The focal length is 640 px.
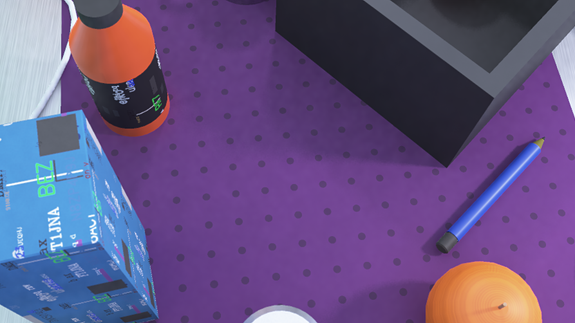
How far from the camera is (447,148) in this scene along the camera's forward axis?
52.2 cm

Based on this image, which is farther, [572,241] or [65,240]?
[572,241]

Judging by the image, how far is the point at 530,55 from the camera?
0.45 metres

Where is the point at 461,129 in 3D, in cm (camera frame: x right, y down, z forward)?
(13.3, -2.4, 48.9)

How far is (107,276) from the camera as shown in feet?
1.16

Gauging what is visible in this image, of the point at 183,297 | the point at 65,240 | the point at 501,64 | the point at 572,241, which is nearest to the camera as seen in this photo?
the point at 65,240

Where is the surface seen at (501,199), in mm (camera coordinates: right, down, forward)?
(178, 31, 535)

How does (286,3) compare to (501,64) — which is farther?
(286,3)

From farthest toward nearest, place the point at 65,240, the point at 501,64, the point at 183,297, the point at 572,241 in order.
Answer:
the point at 572,241 → the point at 183,297 → the point at 501,64 → the point at 65,240

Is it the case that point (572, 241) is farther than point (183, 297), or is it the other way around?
point (572, 241)

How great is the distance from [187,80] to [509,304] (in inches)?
12.67

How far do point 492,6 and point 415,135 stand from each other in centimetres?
16.9

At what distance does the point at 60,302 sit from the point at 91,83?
0.558 feet

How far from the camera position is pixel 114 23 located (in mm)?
430

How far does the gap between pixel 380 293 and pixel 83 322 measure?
220 mm

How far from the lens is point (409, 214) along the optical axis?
0.53m

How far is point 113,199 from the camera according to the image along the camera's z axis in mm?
373

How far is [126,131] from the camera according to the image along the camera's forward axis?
0.54m

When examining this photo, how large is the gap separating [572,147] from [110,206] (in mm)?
402

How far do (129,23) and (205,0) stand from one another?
17.3 cm

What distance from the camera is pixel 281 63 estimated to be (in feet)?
1.90

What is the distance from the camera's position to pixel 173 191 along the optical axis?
525 millimetres

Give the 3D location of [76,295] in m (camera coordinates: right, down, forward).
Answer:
(-0.123, 0.078, 0.373)
